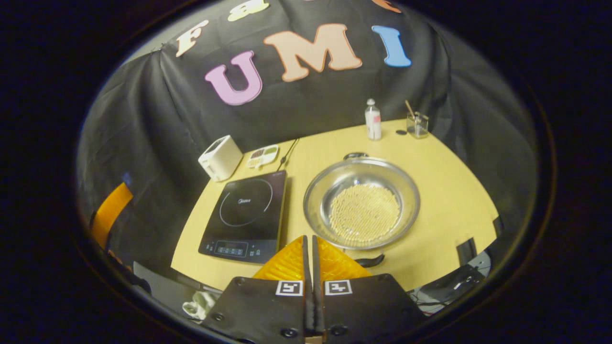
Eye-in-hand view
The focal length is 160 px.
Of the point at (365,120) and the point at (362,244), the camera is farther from the point at (365,120).
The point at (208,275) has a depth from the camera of 30.1 cm.
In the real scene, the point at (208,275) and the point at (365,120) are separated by 99.1 cm, point to point.
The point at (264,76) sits 53.4 cm from the camera.
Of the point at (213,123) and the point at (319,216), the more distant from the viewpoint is the point at (213,123).
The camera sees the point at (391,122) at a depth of 71.5 cm.
